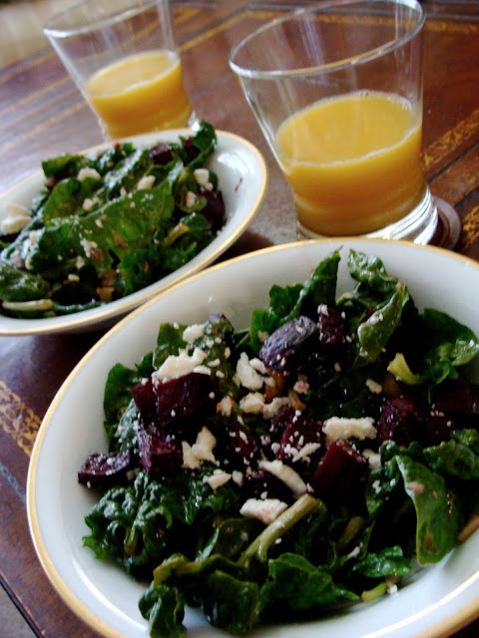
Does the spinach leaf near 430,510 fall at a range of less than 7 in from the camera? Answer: nope
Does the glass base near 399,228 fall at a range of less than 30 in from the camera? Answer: yep
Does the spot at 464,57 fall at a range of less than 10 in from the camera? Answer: nope
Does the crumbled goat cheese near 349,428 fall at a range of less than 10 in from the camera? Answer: nope
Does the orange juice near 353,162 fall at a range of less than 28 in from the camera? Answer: yep
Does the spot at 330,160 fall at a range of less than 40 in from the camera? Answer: yep
